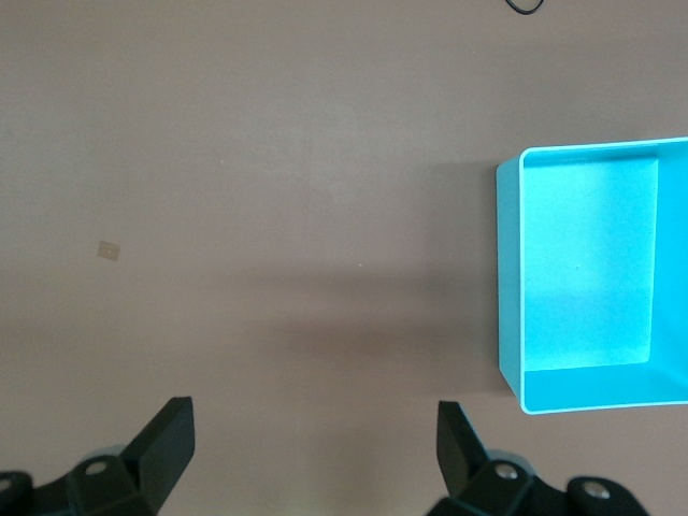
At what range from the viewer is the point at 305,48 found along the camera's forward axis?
547mm

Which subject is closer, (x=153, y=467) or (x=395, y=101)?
(x=153, y=467)

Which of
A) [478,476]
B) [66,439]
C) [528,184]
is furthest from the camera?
[66,439]

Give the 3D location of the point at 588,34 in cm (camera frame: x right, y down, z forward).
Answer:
(32.1, -29.8, 54.6)

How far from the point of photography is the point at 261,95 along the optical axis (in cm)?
55.5

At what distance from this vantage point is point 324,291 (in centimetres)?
59.1

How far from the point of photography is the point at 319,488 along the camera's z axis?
632mm

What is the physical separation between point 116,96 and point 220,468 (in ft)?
1.82

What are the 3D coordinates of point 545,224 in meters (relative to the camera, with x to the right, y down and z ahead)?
(0.277, -0.050, 0.577)

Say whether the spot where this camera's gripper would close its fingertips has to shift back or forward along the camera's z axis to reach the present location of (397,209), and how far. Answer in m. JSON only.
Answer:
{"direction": "forward", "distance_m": 0.412}

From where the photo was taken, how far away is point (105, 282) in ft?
1.93

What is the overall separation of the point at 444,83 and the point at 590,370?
455 mm

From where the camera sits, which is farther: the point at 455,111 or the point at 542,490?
the point at 455,111

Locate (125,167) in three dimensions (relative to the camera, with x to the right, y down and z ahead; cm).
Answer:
(-30.4, -12.7, 56.7)

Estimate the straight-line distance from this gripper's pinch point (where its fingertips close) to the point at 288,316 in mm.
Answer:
438

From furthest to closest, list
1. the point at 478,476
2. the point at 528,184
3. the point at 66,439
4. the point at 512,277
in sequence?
the point at 66,439
the point at 528,184
the point at 512,277
the point at 478,476

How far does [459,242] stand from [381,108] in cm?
21.3

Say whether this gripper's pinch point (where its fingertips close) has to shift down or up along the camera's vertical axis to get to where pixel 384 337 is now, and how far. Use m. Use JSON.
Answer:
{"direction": "down", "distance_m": 0.052}

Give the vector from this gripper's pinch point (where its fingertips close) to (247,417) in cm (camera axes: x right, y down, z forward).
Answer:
(-13.6, 17.5, 45.2)

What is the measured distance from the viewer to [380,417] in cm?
61.6

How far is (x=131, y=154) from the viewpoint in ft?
1.85

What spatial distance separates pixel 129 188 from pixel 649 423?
831 mm

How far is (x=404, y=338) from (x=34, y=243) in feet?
1.77

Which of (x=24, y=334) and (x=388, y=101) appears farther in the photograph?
(x=24, y=334)

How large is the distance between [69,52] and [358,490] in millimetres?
743

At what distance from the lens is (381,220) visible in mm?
578

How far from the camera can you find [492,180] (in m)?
0.57
